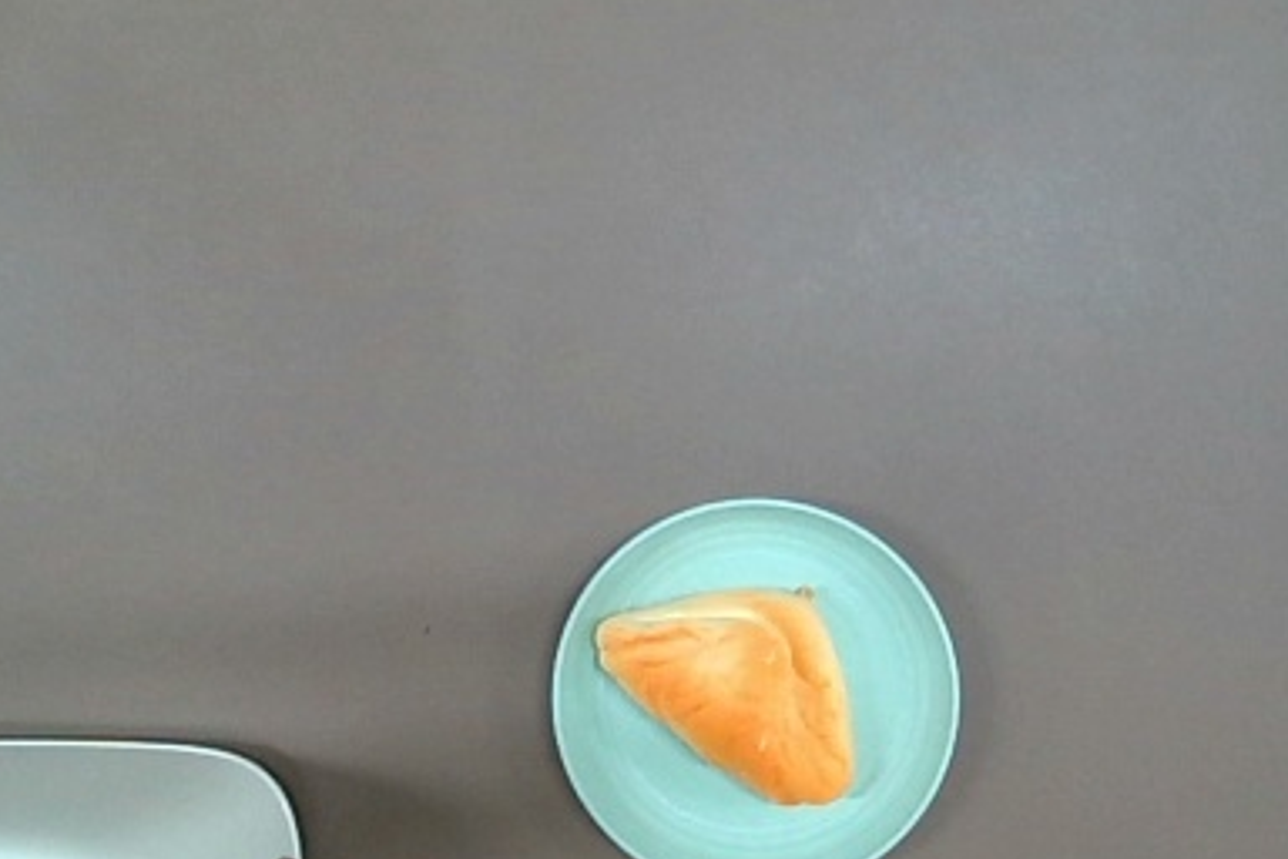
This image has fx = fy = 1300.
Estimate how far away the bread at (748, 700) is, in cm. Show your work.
True span ≈ 9.5 cm
Opposite edges: (653, 712), (846, 688)
Apparent span = √((846 − 653)² + (712 − 688)²) = 194 px
Depth = focal length × true span ÷ apparent span = 1300 × 9.5 ÷ 194 = 63.7 cm
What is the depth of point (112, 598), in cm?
66.1
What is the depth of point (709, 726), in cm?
62.4
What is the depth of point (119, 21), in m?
0.640
